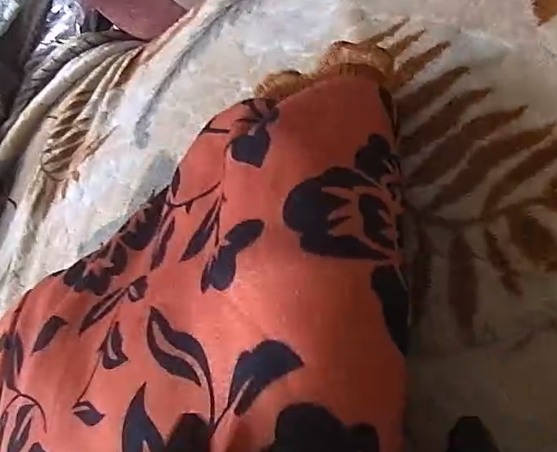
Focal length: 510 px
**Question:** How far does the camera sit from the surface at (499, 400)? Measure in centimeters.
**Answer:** around 12.0cm

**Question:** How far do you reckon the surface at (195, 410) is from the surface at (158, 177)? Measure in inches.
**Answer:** around 9.3in

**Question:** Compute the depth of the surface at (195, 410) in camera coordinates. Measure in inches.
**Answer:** around 4.9in

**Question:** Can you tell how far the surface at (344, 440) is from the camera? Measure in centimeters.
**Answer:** around 9.2cm

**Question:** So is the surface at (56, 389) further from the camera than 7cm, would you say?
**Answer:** yep

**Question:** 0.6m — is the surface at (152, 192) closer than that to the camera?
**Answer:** yep

